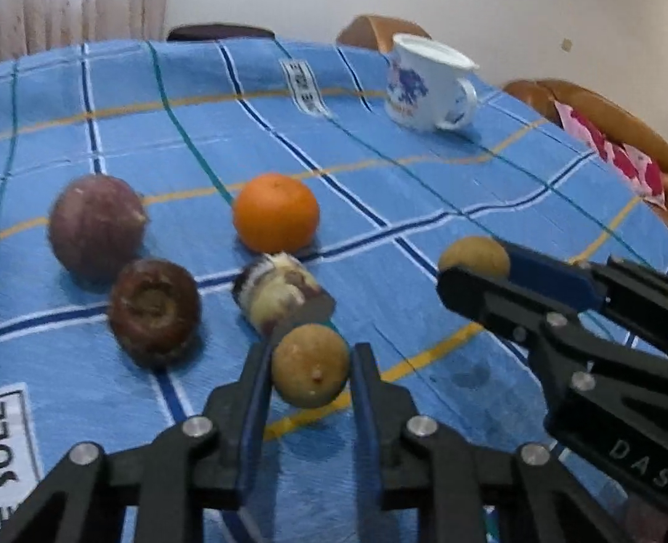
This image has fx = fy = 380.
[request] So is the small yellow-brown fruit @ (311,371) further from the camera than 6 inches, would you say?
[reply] Nope
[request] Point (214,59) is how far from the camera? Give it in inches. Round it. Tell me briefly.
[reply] 13 inches.
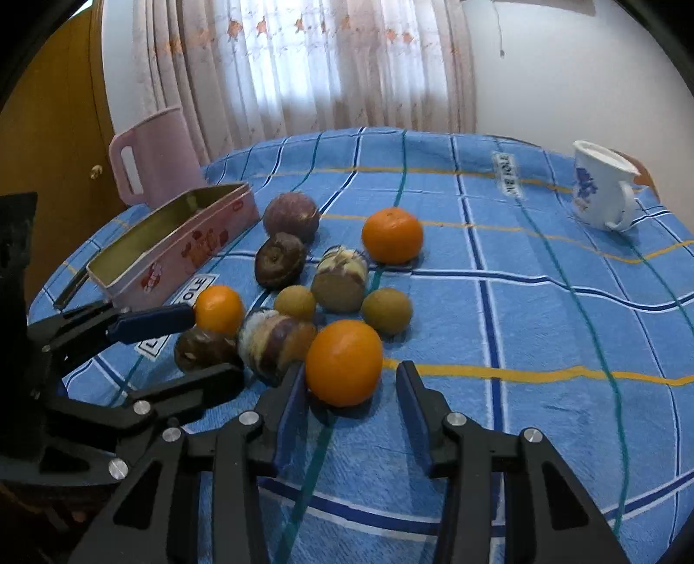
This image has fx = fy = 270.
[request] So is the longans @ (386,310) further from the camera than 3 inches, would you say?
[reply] Yep
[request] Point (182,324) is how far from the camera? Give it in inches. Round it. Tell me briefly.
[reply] 6 inches.
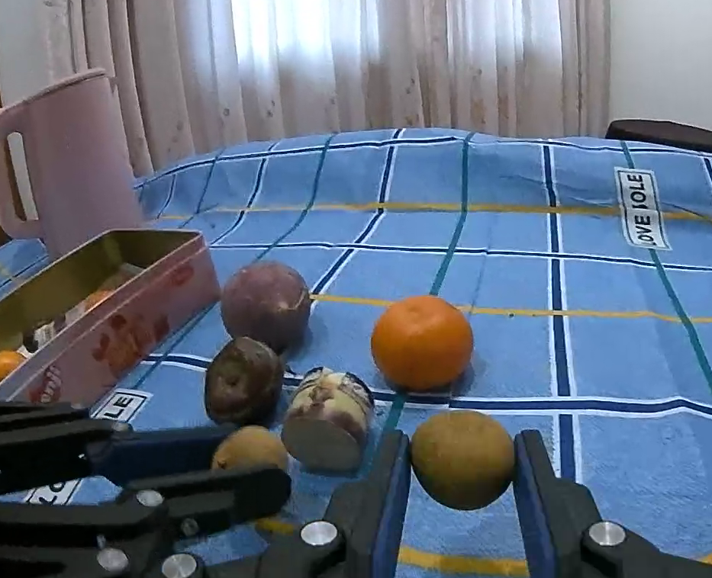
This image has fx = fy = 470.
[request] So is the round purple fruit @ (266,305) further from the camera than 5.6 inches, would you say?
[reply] Yep
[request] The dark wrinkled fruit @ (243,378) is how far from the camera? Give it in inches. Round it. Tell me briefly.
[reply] 8 inches.
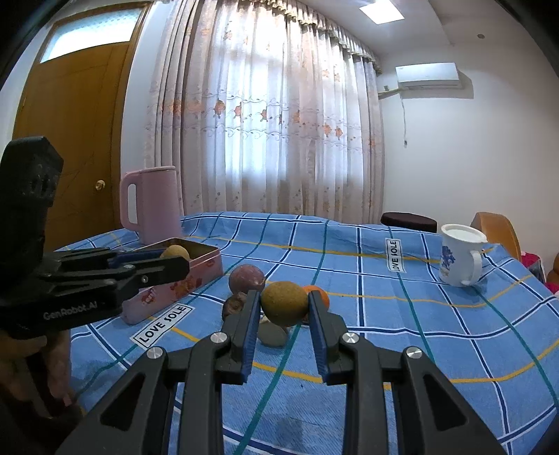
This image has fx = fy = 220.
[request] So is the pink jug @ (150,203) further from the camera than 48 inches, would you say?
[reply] Nope
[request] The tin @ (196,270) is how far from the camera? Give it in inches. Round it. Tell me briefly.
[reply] 12 inches.
